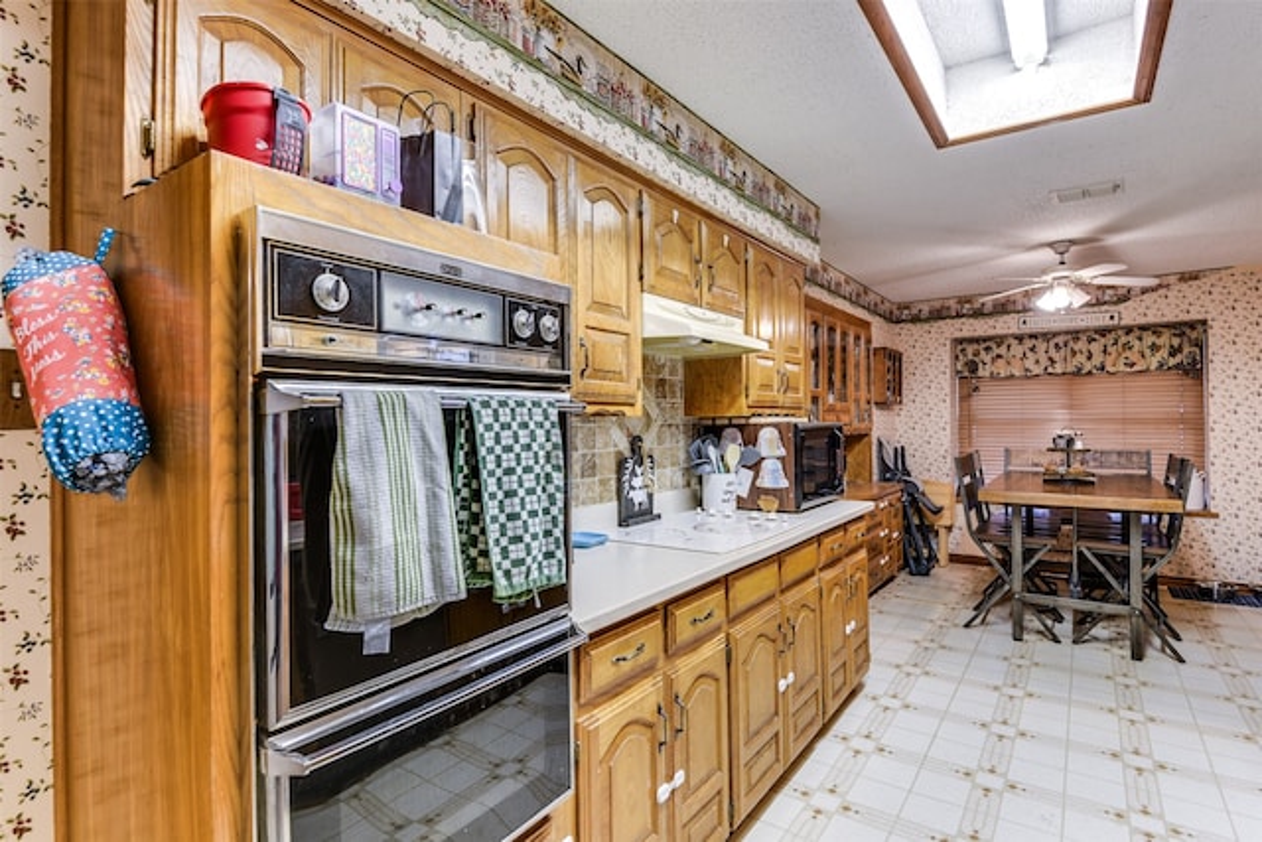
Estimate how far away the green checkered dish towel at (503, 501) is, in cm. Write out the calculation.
Edge pixels: (507, 396), (507, 608)
Real size ≈ 36.3 cm
Apparent size = 608 - 396 = 212 px
Focal length ≈ 650 px
Distance = focal length × real size / apparent size = 650 × 36.3 / 212 = 111.3 cm
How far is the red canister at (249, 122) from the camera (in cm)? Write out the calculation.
Edge pixels: (200, 107), (308, 137)
Real size ≈ 16.2 cm
Apparent size = √((308 - 200)² + (137 - 107)²) = 112 px
Distance = focal length × real size / apparent size = 650 × 16.2 / 112 = 94.0 cm
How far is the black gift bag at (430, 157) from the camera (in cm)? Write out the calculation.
Edge pixels: (429, 93), (433, 217)
Real size ≈ 22.4 cm
Apparent size = √((433 - 429)² + (217 - 93)²) = 124 px
Distance = focal length × real size / apparent size = 650 × 22.4 / 124 = 117.4 cm
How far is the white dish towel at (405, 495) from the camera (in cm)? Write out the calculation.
Edge pixels: (388, 388), (386, 631)
Real size ≈ 34.6 cm
Apparent size = √((388 - 386)² + (631 - 388)²) = 243 px
Distance = focal length × real size / apparent size = 650 × 34.6 / 243 = 92.6 cm
